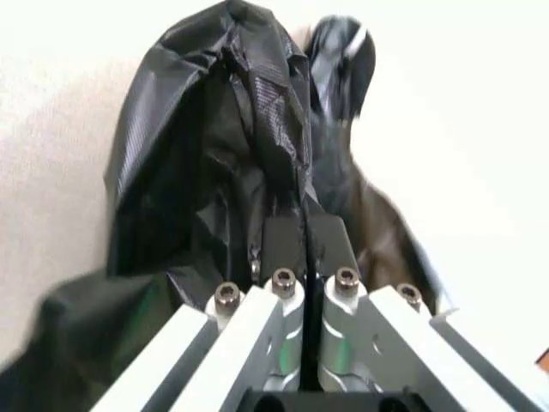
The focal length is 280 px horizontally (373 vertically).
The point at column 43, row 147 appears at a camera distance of 0.21 meters.
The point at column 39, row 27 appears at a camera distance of 0.18 meters.
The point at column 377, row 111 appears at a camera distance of 0.31 meters.
